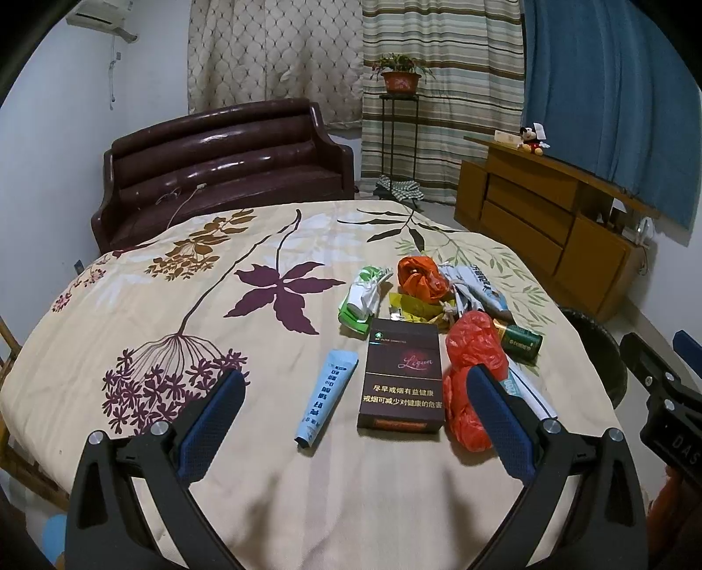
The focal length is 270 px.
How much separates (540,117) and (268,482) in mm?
2225

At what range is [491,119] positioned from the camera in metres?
1.605

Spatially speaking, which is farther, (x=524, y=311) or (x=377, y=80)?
(x=377, y=80)

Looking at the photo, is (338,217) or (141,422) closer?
(141,422)

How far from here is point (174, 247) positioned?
37.7 centimetres

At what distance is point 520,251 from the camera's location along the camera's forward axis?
1362 mm

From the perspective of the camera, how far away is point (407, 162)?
6.635ft

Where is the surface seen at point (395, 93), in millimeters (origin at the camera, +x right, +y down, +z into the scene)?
(295, -1455, 1529)

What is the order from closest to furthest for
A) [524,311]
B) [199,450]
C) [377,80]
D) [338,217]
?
[199,450], [524,311], [338,217], [377,80]

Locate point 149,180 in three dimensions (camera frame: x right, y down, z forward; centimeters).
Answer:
(-157.0, -87.7, 147.2)

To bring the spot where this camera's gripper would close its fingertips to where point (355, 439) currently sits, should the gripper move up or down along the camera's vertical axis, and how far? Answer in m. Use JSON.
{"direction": "down", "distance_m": 0.060}

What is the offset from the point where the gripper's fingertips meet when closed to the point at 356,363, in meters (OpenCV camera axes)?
(0.001, 0.019, 0.078)

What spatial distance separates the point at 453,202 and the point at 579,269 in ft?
4.690

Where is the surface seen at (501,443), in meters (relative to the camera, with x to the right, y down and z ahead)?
(0.051, 0.051, 0.073)

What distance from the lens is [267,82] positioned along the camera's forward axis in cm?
166.8

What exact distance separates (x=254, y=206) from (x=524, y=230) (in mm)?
1640

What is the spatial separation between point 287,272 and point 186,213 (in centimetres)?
145.1

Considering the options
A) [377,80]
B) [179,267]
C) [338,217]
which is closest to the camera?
[179,267]

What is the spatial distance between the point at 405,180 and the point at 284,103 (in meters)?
1.246

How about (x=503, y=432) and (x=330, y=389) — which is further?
(x=330, y=389)

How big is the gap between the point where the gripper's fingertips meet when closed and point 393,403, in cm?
4.9

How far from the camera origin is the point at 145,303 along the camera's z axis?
0.856 ft

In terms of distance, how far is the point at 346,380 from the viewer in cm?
19.3

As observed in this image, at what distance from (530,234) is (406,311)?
1.417 m

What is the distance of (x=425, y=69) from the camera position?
1483 millimetres

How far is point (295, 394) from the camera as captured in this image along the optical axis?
185 millimetres

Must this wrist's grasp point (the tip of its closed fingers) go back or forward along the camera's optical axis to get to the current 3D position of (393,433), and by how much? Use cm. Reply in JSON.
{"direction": "forward", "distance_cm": 3.0}
